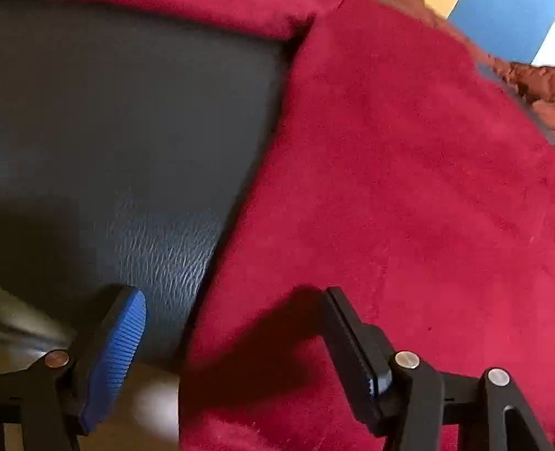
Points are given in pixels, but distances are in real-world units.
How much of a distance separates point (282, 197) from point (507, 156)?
0.751 ft

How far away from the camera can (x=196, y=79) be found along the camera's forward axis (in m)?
0.19

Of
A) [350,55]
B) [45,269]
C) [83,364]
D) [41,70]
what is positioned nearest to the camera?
[83,364]

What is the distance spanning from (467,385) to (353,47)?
24.0cm

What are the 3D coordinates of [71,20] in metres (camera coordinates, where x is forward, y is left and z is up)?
(0.171, 0.138, 0.142)

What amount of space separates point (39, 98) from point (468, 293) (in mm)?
254

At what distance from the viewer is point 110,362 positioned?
0.08 metres

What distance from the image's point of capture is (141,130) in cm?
15.5

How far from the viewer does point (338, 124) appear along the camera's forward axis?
0.624 feet

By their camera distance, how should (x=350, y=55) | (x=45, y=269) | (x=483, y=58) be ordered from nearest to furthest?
(x=45, y=269) → (x=350, y=55) → (x=483, y=58)

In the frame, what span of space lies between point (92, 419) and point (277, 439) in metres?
0.07

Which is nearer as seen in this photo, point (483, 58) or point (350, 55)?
point (350, 55)

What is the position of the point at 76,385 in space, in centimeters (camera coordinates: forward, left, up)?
(6.4, 4.6, -4.0)

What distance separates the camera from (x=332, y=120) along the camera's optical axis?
0.19 m

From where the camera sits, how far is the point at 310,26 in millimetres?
230

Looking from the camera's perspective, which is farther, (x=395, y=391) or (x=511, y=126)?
(x=511, y=126)

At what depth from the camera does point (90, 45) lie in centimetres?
16.8

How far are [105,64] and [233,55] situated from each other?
8.6cm

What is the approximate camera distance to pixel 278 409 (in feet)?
0.37

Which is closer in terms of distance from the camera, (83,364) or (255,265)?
(83,364)

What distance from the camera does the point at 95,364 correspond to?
0.235 feet

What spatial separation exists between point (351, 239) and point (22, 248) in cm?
14.5

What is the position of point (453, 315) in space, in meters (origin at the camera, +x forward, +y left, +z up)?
(0.153, -0.091, -0.047)
